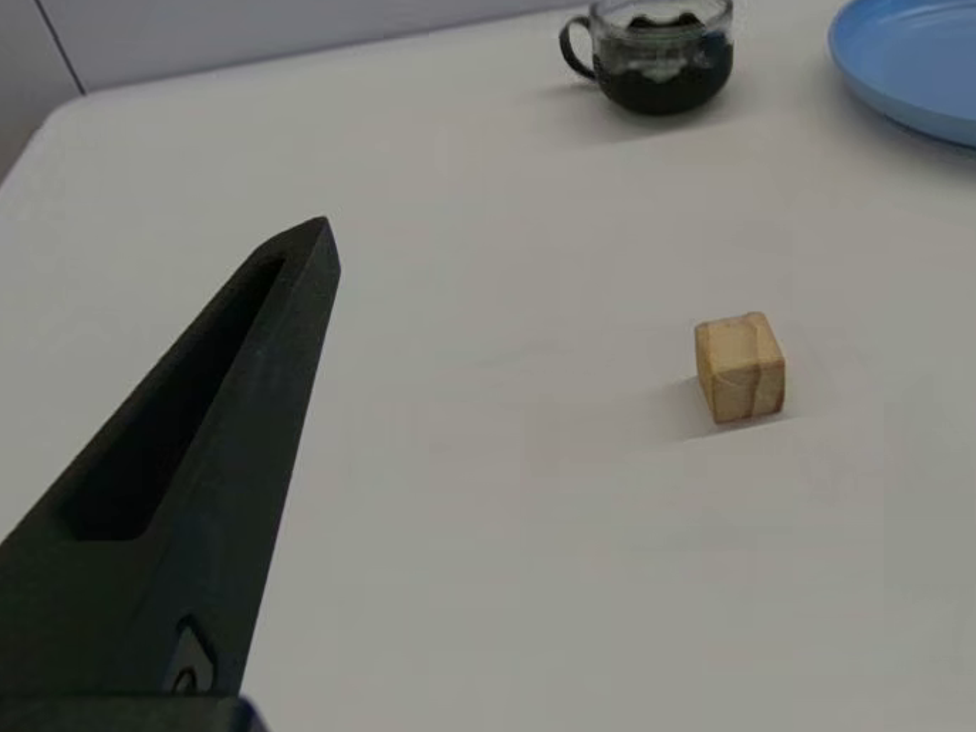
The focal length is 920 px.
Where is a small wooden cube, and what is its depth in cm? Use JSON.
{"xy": [733, 343], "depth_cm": 30.8}
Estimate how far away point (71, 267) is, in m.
0.435
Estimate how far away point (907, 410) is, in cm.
30.9
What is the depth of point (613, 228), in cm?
41.3
